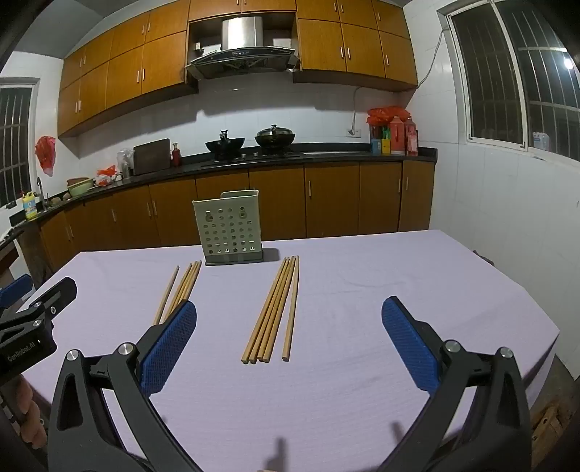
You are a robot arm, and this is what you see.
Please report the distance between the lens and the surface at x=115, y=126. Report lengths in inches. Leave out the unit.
63.3

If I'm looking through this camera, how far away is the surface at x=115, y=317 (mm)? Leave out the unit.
291

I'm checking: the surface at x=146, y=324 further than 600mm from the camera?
No

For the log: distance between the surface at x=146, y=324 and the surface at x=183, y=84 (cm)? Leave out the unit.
182.3

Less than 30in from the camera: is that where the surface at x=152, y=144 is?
No

